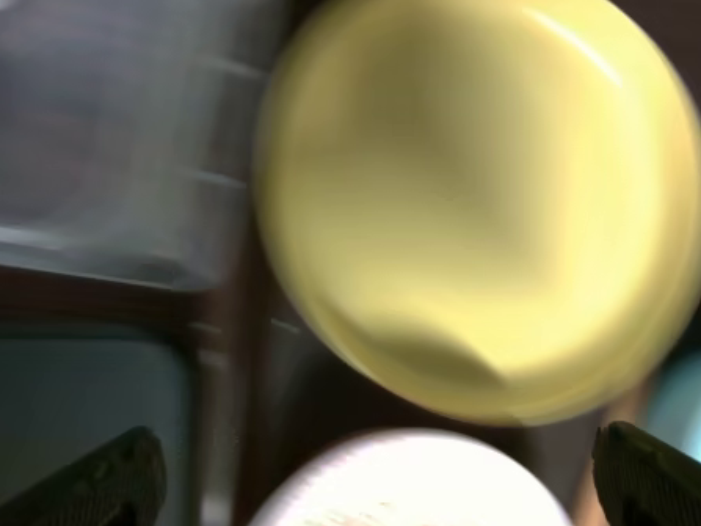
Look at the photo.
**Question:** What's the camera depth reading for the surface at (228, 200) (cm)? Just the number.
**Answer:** 20.5

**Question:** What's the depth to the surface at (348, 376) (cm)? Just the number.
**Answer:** 21.1

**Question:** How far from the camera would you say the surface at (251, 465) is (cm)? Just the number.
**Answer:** 20.4

